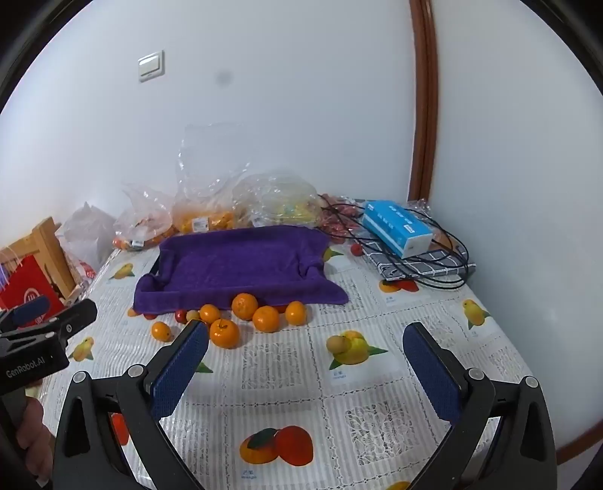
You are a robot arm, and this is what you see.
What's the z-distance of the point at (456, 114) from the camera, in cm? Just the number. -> 43.3
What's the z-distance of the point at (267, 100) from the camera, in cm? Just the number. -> 52.2
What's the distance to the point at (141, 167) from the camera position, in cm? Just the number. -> 55.6
